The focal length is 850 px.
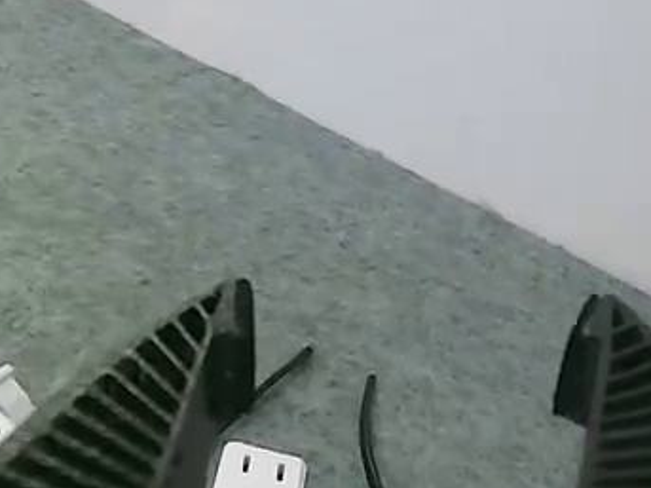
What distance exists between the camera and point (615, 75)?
0.456m

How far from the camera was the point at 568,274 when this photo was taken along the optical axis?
0.501 meters

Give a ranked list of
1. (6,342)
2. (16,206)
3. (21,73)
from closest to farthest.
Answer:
(6,342) < (16,206) < (21,73)

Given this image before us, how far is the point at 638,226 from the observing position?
18.92 inches

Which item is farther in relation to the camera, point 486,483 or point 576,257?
point 576,257

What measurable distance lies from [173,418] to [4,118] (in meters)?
0.456

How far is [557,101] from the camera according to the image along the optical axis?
47.7 centimetres

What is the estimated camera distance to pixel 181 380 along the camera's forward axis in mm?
111

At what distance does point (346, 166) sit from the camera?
1.813 ft

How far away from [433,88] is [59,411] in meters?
0.438

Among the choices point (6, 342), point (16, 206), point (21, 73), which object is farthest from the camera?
point (21, 73)

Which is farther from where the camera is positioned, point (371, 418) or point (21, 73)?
point (21, 73)

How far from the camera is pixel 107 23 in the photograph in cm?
65.2

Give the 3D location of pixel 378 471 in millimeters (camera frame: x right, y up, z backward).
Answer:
(22, -92, -358)

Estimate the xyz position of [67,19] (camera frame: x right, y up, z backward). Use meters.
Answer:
(-0.199, 0.172, -0.648)

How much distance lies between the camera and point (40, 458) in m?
0.092

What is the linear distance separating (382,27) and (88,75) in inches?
8.30

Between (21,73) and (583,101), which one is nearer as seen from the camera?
(583,101)

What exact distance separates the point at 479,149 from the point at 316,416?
21.5 cm

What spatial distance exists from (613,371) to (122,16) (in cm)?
56.4

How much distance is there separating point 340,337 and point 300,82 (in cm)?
20.2

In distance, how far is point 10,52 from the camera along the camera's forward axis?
22.96 inches

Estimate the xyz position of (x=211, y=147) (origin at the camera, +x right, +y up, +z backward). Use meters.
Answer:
(-0.073, 0.062, -0.544)
